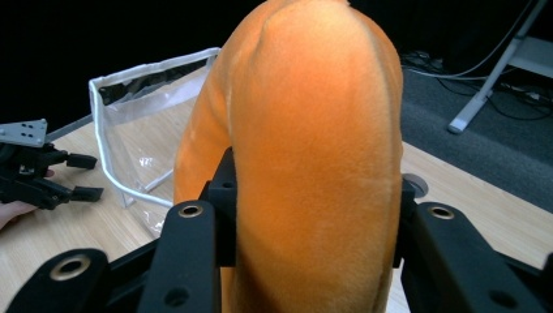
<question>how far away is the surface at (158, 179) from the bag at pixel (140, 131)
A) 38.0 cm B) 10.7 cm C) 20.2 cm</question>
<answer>B) 10.7 cm</answer>
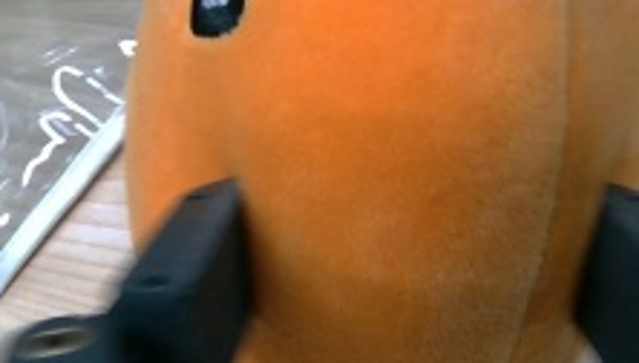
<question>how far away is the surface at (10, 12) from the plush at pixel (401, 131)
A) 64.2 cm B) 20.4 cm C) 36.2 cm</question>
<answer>C) 36.2 cm</answer>
